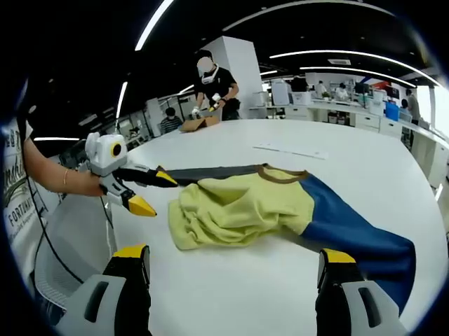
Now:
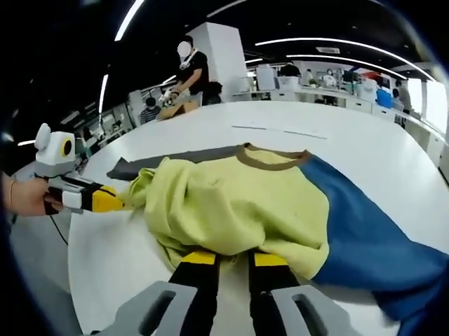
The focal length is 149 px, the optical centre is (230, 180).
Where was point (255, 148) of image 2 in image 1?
[271, 167]
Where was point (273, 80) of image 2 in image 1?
[287, 96]
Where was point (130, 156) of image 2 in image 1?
[165, 165]
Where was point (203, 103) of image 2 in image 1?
[222, 118]
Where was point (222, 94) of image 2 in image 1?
[240, 109]
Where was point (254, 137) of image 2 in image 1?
[270, 157]
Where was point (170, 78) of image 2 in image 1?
[187, 88]
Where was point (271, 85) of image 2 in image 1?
[285, 100]
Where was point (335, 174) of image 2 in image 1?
[323, 187]
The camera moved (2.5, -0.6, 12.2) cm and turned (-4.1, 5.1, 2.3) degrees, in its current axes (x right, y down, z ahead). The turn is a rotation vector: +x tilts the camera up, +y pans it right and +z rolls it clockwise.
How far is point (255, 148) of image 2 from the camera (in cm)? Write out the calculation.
Same point in image 1: (271, 167)
Lens distortion: small
Corrected for the turn = (271, 167) rotated by (4.1, -5.1, -2.3) degrees = (257, 155)
Shift in y = 155 - 148 = 7 px, too small to triangulate
Estimated depth ≈ 28.7 cm
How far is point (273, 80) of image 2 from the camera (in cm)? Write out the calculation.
Same point in image 1: (287, 96)
Lens distortion: too large to triangulate
Estimated depth ≈ 186.0 cm
